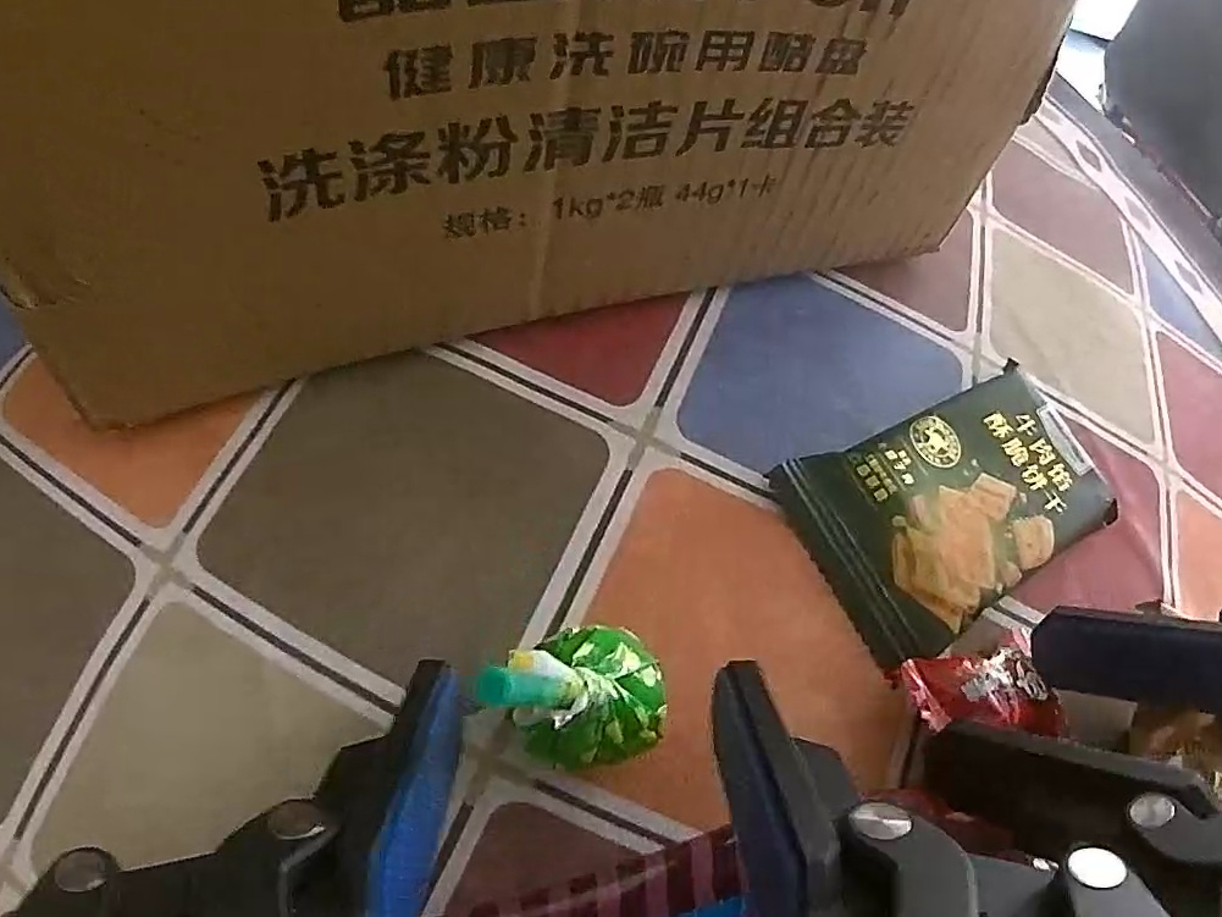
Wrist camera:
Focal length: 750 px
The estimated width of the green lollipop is 2.5 centimetres.
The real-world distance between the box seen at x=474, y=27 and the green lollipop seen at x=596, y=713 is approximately 10.4 centimetres.
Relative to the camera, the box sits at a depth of 9.4 centimetres.
